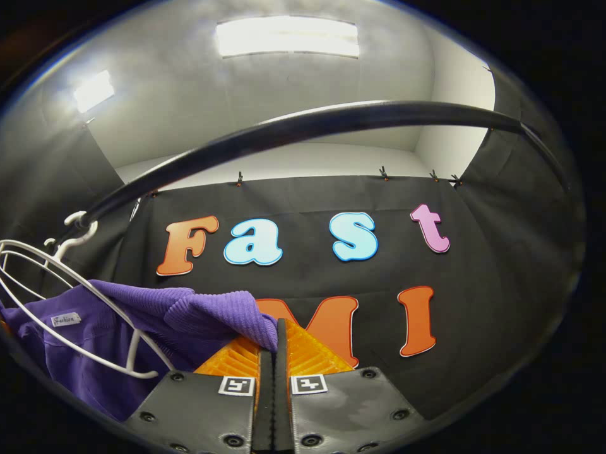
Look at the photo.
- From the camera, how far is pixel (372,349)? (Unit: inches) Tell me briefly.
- Looking through the camera, pixel (372,349) is about 20.7 in away.
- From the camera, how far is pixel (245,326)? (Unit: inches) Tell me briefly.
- Looking through the camera, pixel (245,326) is about 4.0 in away.
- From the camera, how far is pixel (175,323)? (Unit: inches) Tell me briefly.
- Looking through the camera, pixel (175,323) is about 4.5 in away.
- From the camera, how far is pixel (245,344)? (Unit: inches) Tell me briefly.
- Looking through the camera, pixel (245,344) is about 4.0 in away.
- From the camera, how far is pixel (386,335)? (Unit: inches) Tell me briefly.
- Looking through the camera, pixel (386,335) is about 21.7 in away.
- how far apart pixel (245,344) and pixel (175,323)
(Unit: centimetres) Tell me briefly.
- Pixel (175,323) lies at a distance from pixel (245,344) of about 6.2 cm.
